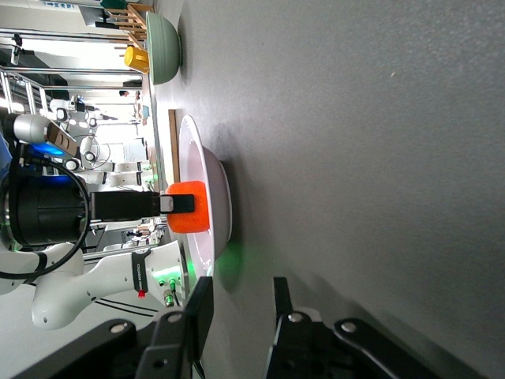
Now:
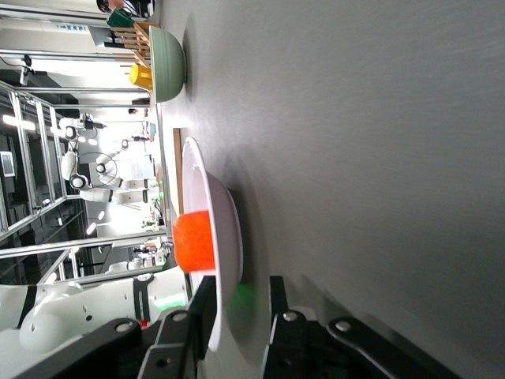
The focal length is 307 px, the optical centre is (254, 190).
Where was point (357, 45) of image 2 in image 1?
[310, 44]
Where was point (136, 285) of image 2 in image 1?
[134, 258]
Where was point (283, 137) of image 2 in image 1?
[263, 113]
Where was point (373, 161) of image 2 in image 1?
[320, 126]
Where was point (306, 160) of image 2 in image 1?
[279, 129]
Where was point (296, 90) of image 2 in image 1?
[272, 75]
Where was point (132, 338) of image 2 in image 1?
on the gripper
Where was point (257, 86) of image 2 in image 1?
[244, 71]
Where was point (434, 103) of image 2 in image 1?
[350, 85]
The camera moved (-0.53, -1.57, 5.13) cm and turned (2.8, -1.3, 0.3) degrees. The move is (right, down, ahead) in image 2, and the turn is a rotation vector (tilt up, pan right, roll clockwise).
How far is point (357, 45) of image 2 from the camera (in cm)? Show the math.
In image 1: (310, 44)
Lens distortion: small
Corrected for the turn = (310, 44) rotated by (-2.8, 1.3, -0.3) degrees = (315, 61)
Shift in x = 315 − 357 = -42 px
Pixels from centre = 315 − 254 = 61 px
Depth = (focal length × move right − pixels from centre × move ahead) / shift = (307 × (-0.53) − 61 × 5.13) / (-42) = (-162.71 − 312.93) / (-42) = -475.64 / (-42) = 11.3 cm
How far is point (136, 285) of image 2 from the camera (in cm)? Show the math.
In image 1: (134, 258)
Lens distortion: small
Corrected for the turn = (134, 258) rotated by (-2.8, 1.3, -0.3) degrees = (141, 274)
Shift in y = 274 − 285 = -11 px
Pixels from centre = 274 − 190 = 84 px
Depth = (focal length × move down − pixels from centre × move ahead) / shift = (307 × (-1.57) − 84 × 5.13) / (-11) = (-481.99 − 430.92) / (-11) = -912.91 / (-11) = 83.0 cm
